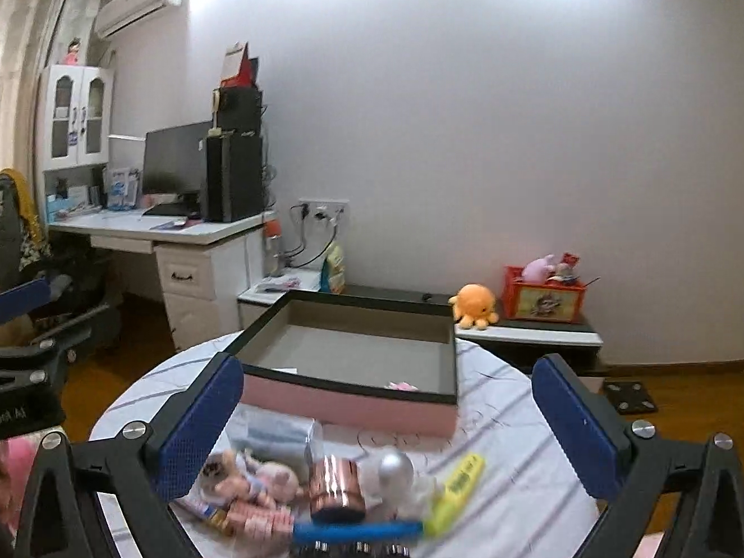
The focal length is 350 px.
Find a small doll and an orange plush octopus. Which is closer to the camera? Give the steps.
Small doll: pixel (249, 477), depth: about 21.7 cm
Orange plush octopus: pixel (473, 302), depth: about 125.3 cm
Comparison: 21.7 < 125.3
Answer: small doll
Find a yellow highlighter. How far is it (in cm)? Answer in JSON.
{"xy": [457, 485], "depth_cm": 25.5}
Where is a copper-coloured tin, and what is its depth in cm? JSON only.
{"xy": [335, 491], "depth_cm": 22.6}
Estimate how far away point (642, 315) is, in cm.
140.1
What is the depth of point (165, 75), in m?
1.56
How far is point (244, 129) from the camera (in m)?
1.33
